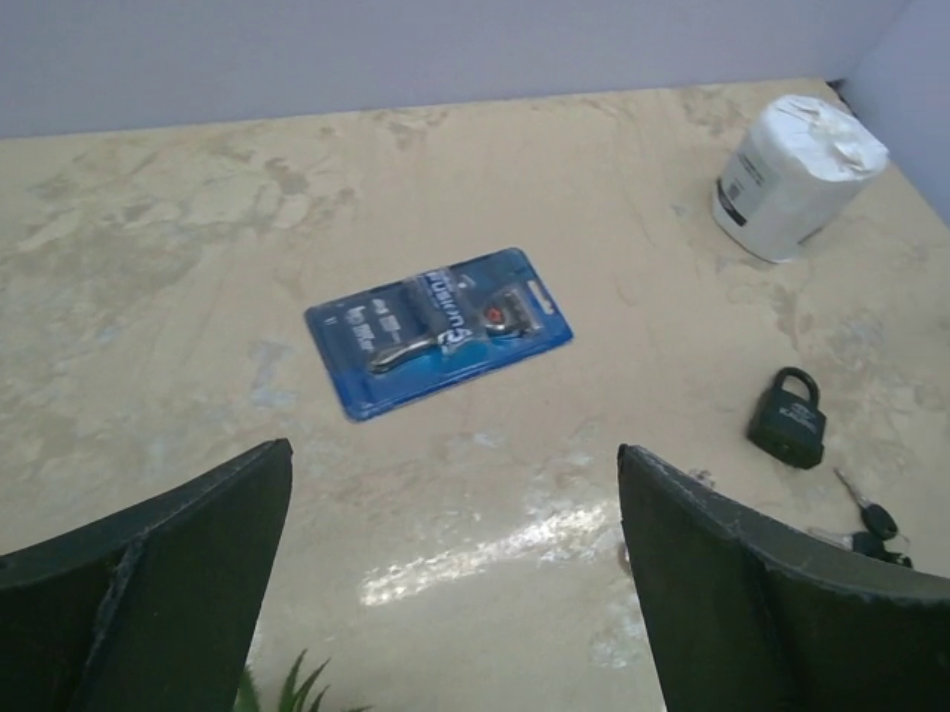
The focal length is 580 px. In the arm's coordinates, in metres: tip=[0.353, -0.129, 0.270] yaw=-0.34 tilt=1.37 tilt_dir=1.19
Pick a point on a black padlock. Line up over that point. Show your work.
Black padlock: at (787, 426)
Going straight down, the gripper lands at: (401, 600)
Gap right in the image ≈ 0.292 m
Gap up in the image ≈ 0.129 m
Image right, in the arm's axes = (cos(yaw), sin(yaw)) = (cos(-0.34), sin(-0.34)) = (0.943, -0.333)
Image up, in the arm's axes = (-sin(yaw), cos(yaw)) = (0.333, 0.943)
Move = gap right × image right + gap up × image up = 0.292 × (0.943, -0.333) + 0.129 × (0.333, 0.943) = (0.318, 0.024) m
Target = tip + move = (0.353, -0.129) + (0.318, 0.024) = (0.671, -0.105) m
Length of the move = √(0.318² + 0.024²) = 0.319 m
Lined up to begin with (within 0.02 m)? 0.319 ≥ 0.02, so no
